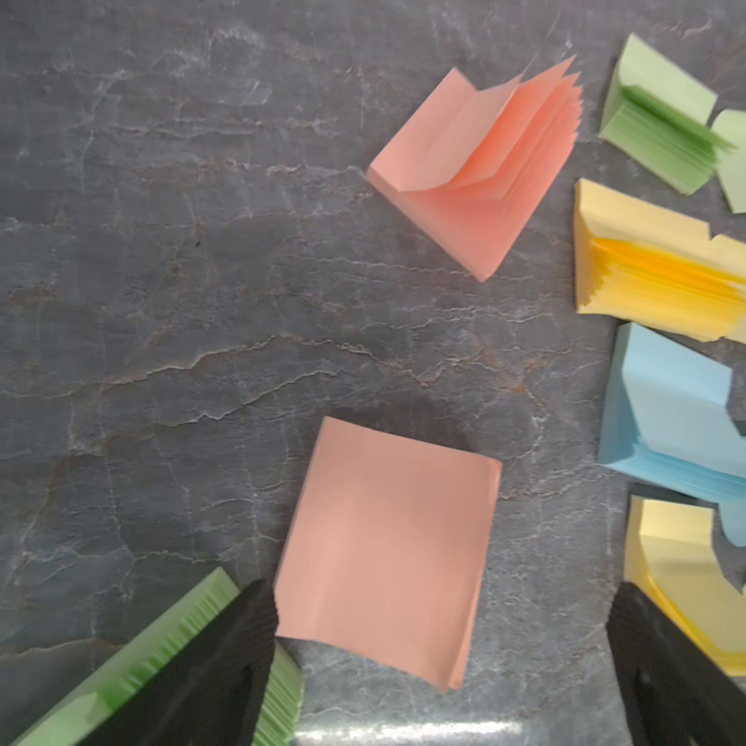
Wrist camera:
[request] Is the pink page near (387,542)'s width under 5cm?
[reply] Nope
